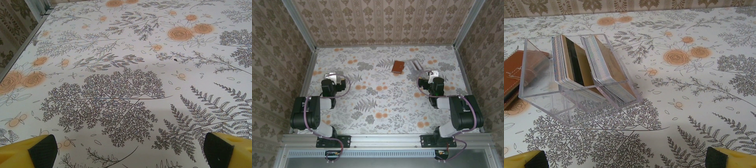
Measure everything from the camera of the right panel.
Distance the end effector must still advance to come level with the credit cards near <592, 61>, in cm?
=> Looks like 10.5 centimeters.
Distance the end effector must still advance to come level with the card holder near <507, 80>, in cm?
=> Looks like 13.3 centimeters.
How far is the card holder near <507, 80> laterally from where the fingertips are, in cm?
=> Probably 15.6 centimeters to the left.
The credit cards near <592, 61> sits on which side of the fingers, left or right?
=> Left, as far as I can tell.
